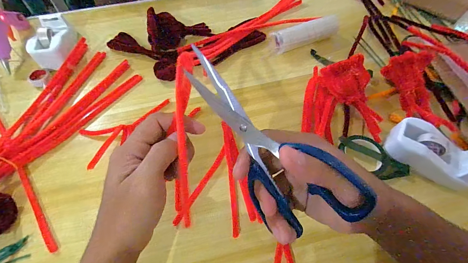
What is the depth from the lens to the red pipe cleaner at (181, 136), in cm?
21.2
